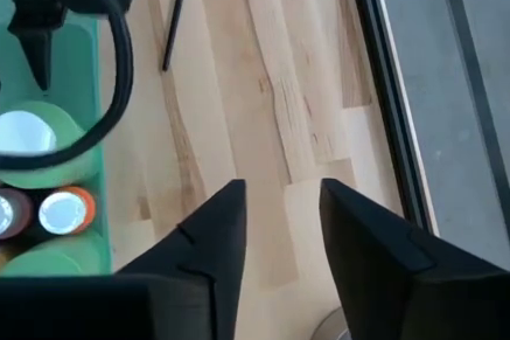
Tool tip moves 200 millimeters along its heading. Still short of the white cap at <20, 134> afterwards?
No.
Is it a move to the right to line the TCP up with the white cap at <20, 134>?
No.
